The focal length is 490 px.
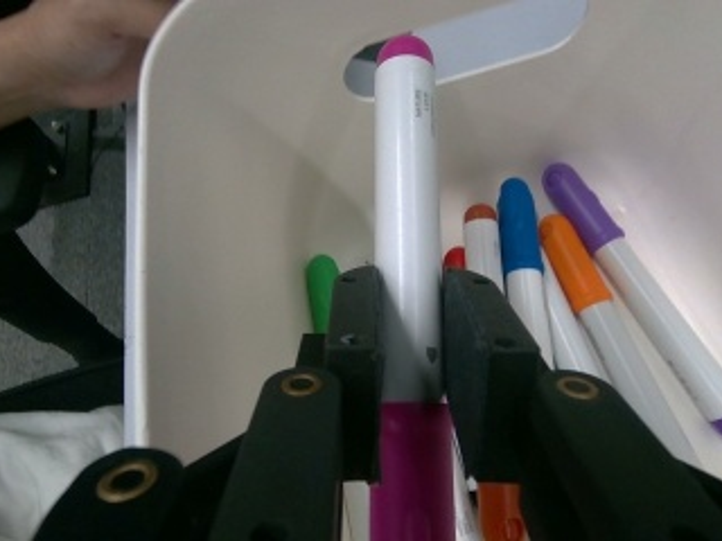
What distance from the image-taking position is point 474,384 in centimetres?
7.8

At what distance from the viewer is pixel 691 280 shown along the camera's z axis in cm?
20.9

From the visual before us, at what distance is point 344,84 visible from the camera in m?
0.169

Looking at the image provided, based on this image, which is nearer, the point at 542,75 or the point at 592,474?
the point at 592,474

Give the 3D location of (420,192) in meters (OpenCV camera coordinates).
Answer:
(0.013, -0.017, 0.105)

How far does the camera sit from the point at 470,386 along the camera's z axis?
8.0cm

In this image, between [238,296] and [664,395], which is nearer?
[238,296]

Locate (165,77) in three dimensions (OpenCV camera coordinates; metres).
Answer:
(-0.049, -0.049, 0.123)

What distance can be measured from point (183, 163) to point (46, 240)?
125.1cm

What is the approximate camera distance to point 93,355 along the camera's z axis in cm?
52.0

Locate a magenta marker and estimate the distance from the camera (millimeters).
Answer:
[404, 204], 103 millimeters

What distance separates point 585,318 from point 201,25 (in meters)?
0.180

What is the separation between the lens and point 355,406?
0.074 metres

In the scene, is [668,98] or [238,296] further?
[668,98]

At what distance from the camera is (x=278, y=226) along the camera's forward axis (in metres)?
0.184

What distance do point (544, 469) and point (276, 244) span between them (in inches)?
5.21

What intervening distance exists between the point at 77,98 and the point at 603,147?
0.918ft

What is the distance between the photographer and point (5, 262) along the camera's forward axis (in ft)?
1.195
